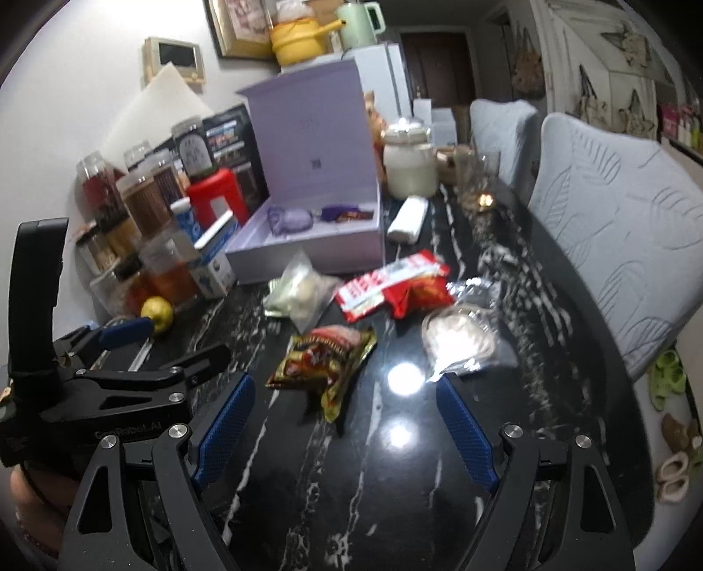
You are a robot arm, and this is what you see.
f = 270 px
Which of the two, the red bottle or the colourful snack packet near 425,292, is further from the camera? The red bottle is deeper.
Before I do anything, I need to know how wide the colourful snack packet near 425,292 is. It's about 3.2 cm across.
what length is the colourful snack packet near 425,292 6.1 cm, roughly.
So how far away from us is the small yellow fruit in this picture? Around 31.5 cm.
